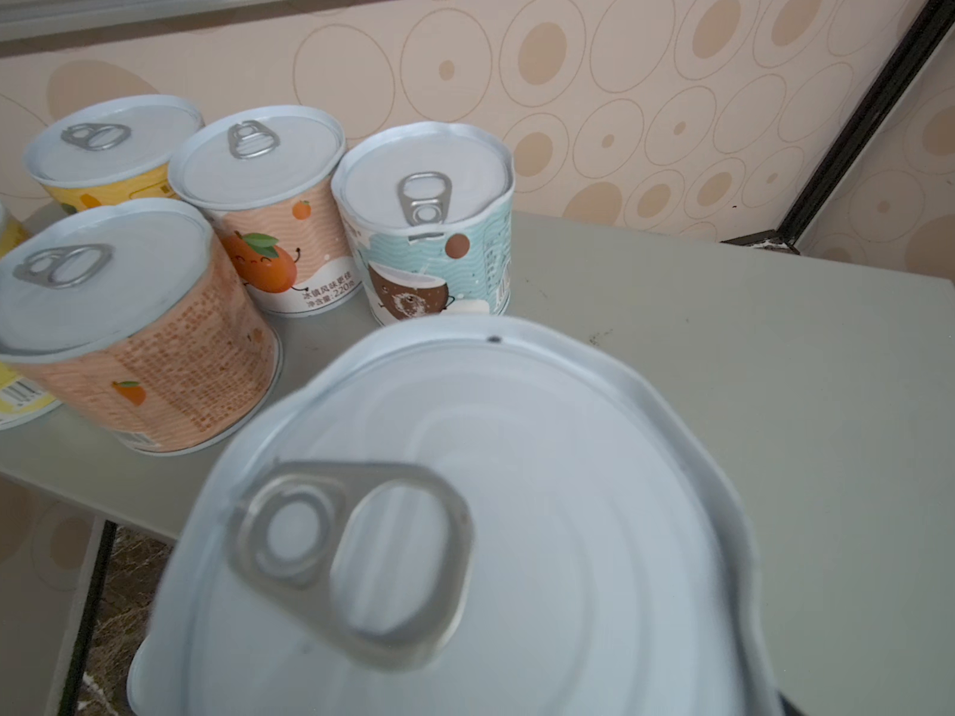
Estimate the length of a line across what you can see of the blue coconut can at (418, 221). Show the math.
Real span ≈ 6.4 cm
Edges: (345, 228), (511, 213)
Apparent span = √((511 - 345)² + (228 - 213)²) = 167 px
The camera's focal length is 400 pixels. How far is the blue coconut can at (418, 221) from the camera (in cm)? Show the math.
Distance = focal length · real span / apparent span = 400 · 6.4 / 167 = 15.3 cm
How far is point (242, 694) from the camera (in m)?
0.097
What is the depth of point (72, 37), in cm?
34.6
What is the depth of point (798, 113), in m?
0.612
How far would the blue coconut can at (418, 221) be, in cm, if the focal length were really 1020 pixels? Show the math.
Distance = focal length · real span / apparent span = 1020 · 6.4 / 167 = 39.1 cm
